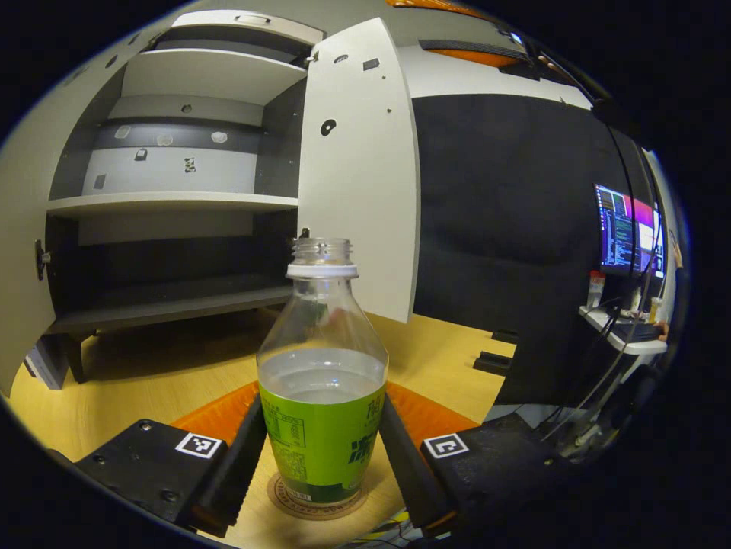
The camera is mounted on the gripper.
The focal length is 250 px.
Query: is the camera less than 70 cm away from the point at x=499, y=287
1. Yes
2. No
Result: 2.
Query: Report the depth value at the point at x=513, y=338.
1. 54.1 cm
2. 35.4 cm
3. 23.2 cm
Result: 1.
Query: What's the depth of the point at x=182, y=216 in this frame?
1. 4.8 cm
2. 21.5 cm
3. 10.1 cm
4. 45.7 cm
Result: 4.
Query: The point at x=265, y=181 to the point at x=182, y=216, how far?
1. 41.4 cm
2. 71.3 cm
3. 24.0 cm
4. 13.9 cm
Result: 3.
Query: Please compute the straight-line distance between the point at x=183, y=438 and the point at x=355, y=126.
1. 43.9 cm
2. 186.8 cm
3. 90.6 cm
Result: 1.
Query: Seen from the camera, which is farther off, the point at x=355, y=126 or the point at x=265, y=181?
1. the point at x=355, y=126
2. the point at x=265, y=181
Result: 2.
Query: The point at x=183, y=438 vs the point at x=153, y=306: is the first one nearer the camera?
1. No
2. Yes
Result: 2.
